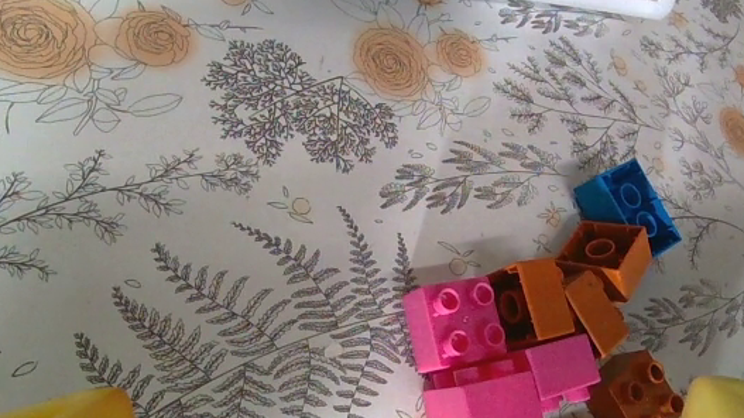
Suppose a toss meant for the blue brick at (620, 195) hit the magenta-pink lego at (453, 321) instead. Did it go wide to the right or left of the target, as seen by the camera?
left
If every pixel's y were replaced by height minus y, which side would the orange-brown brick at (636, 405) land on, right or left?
right
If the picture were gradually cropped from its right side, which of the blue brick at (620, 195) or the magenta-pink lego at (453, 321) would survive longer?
the magenta-pink lego
